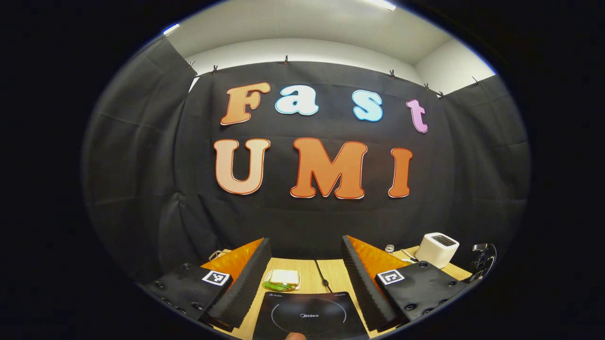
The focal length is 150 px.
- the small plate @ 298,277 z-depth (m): 0.466
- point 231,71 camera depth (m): 0.777
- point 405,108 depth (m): 0.714
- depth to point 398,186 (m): 0.661
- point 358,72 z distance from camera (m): 0.760
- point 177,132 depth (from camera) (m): 0.615
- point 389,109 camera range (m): 0.709
